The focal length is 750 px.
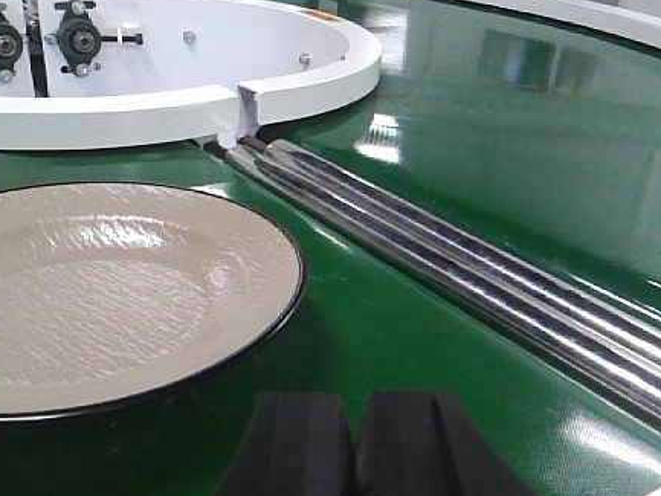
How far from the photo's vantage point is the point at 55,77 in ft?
3.629

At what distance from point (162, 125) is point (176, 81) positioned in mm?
549

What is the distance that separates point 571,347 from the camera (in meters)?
0.417

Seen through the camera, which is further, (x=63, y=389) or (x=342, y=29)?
(x=342, y=29)

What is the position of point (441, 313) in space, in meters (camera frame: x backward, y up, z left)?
(-0.438, -0.038, -0.065)

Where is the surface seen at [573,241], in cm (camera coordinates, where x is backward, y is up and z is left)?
(-54.1, 0.4, -17.5)

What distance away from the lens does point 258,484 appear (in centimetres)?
9.1

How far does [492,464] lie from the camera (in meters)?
0.094

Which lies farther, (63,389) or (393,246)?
(393,246)

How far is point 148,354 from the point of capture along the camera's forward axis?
0.352 m

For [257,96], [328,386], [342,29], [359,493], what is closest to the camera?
[359,493]

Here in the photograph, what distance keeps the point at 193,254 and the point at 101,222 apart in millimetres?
65

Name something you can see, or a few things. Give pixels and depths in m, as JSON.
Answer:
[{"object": "disk", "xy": [67, 295], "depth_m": 0.390}]

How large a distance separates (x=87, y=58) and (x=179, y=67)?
0.435 ft

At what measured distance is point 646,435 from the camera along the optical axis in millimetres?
356

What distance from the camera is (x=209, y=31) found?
3.764ft

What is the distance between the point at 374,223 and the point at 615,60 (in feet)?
2.323

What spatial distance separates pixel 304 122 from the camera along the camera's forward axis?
2.460 ft
